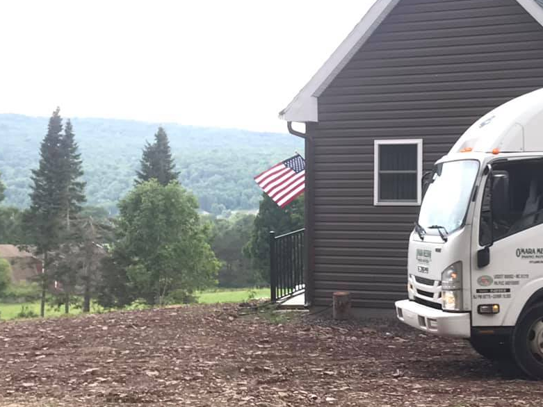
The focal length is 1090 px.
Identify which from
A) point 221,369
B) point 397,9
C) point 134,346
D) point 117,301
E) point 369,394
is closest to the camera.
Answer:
point 369,394

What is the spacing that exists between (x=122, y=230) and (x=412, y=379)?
7139 centimetres

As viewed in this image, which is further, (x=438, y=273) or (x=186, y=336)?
(x=186, y=336)

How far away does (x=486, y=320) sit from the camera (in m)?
9.08

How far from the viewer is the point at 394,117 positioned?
50.8 ft

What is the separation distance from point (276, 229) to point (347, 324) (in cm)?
6016

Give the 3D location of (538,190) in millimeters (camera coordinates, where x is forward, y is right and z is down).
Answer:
(9148, 2275, -110)

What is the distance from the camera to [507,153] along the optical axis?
30.1ft

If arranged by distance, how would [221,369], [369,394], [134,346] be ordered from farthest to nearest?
[134,346] → [221,369] → [369,394]

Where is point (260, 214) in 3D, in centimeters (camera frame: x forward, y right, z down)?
(7764, -73, 81)

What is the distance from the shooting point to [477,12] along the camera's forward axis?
49.2 feet

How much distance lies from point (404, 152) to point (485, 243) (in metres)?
6.65

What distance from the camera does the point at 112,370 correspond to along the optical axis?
10.7 meters

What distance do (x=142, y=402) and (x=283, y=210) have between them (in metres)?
65.1

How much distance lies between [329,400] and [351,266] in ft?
24.5

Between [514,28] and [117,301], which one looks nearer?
[514,28]

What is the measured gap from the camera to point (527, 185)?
9.15 meters

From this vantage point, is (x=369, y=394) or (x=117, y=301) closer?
(x=369, y=394)

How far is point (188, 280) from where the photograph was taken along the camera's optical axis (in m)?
75.2

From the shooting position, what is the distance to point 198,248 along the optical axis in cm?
7471

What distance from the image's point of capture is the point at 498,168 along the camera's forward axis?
9.15 metres

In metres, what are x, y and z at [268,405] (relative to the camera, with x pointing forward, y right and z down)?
(8.32, -0.02, 1.53)

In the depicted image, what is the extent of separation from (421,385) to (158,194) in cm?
6760
